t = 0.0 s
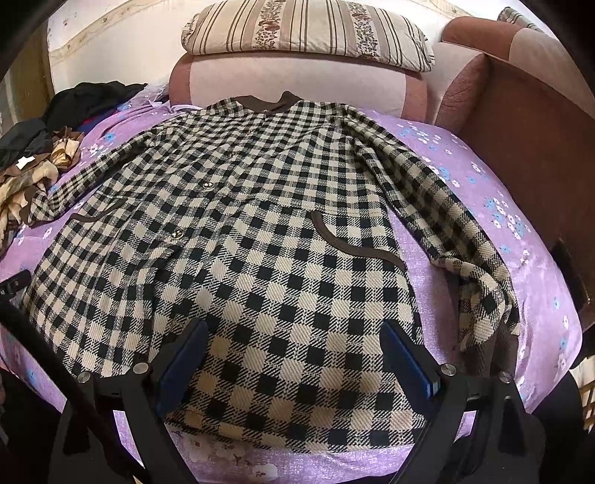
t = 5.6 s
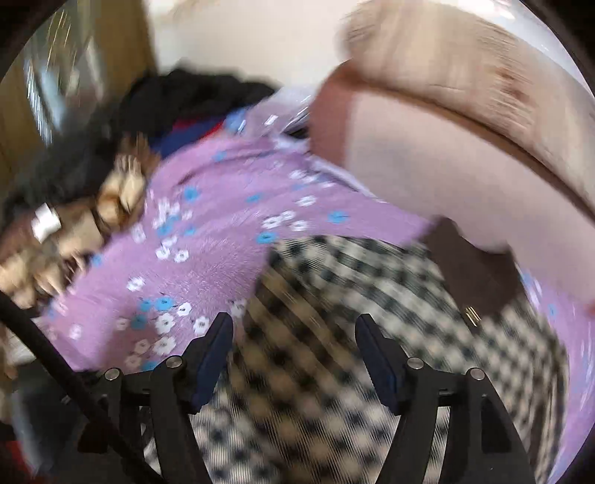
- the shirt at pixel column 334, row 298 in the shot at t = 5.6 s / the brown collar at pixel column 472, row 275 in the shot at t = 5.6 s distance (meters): 0.174
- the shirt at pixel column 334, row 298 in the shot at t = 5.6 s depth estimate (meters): 0.222
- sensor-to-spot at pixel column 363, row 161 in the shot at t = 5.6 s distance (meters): 0.337
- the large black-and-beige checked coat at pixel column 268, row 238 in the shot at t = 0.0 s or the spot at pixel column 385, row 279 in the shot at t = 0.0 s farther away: large black-and-beige checked coat at pixel column 268, row 238 in the shot at t = 0.0 s
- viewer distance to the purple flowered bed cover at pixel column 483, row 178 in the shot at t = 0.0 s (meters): 0.379
